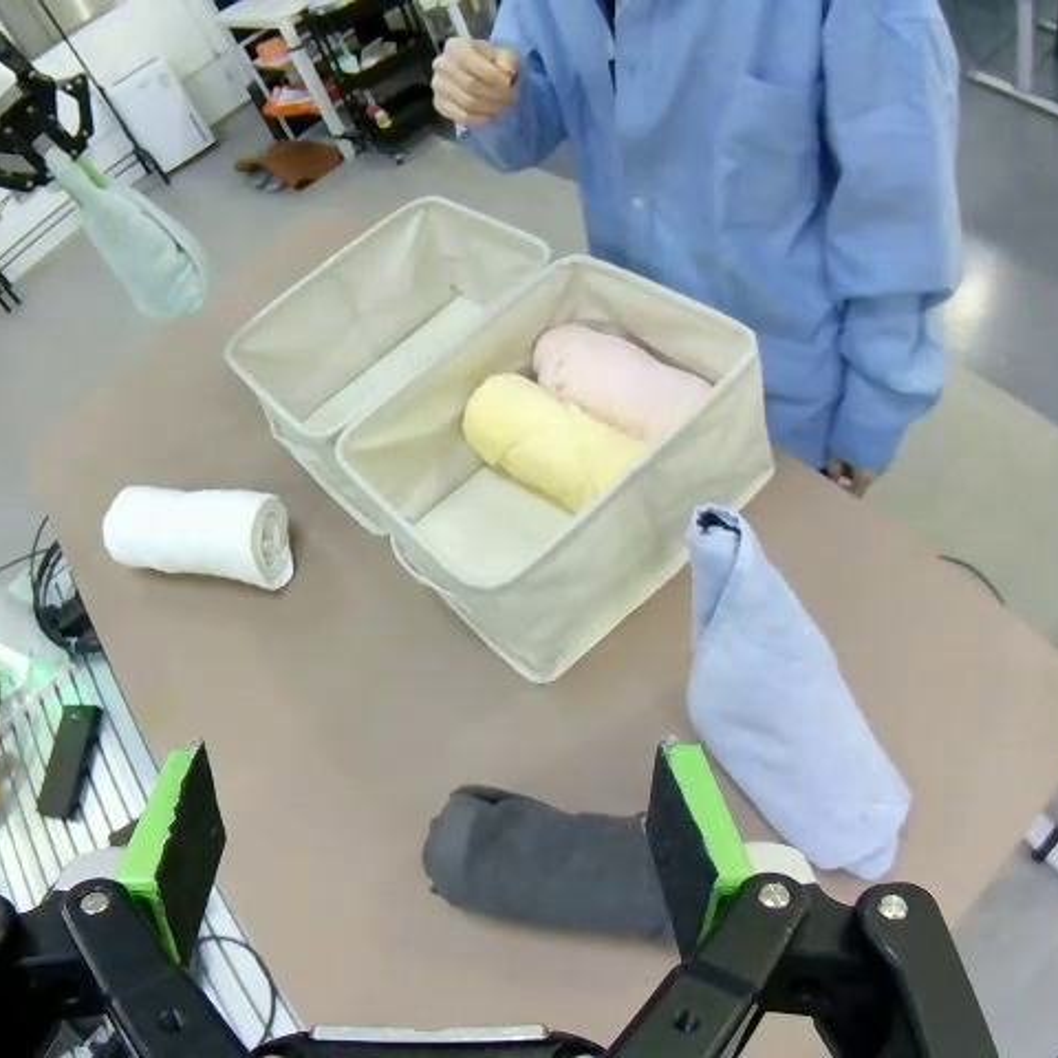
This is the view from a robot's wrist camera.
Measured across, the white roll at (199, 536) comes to 3.2 inches.
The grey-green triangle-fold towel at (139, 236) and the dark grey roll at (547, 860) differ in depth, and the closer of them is the dark grey roll.
